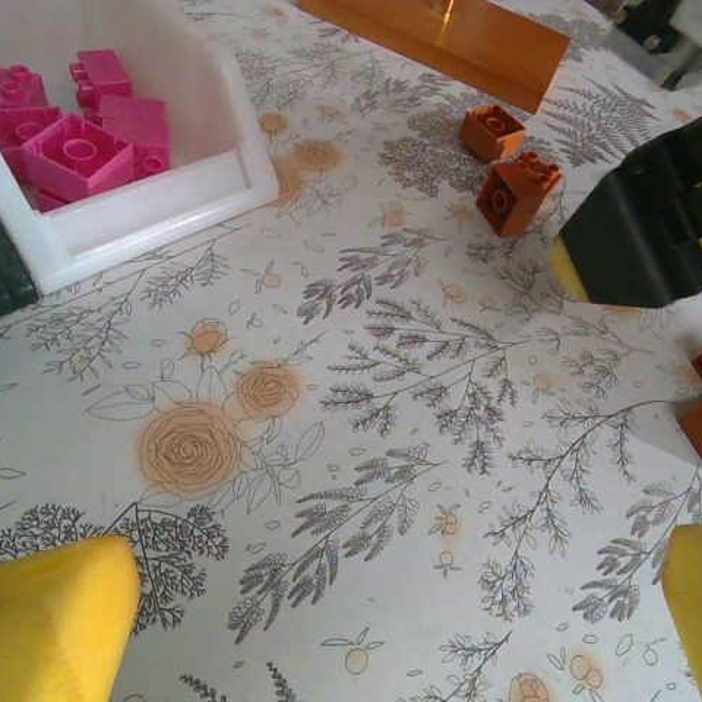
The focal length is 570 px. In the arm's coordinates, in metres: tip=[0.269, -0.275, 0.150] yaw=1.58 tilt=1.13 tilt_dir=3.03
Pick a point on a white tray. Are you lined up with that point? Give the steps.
White tray: at (164, 220)
Spot straight below the gripper: (310, 683)
Error right in the picture ≈ -0.083 m
Error up in the picture ≈ 0.173 m
Picture right, in the arm's axes = (cos(yaw), sin(yaw)) = (cos(1.58), sin(1.58)) = (-0.009, 1.000)
Picture up, in the arm's axes = (-sin(yaw), cos(yaw)) = (-1.000, -0.009)
Move = error right * picture right + error up * picture up = -0.083 * (-0.009, 1.000) + 0.173 * (-1.000, -0.009) = (-0.172, -0.085) m
New position = tip + move = (0.269, -0.275) + (-0.172, -0.085) = (0.097, -0.360) m
Length of the move = sqrt((-0.172)^2 + (-0.085)^2) = 0.192 m
Lined up (within 0.02 m)? 0.192 >= 0.02, so no
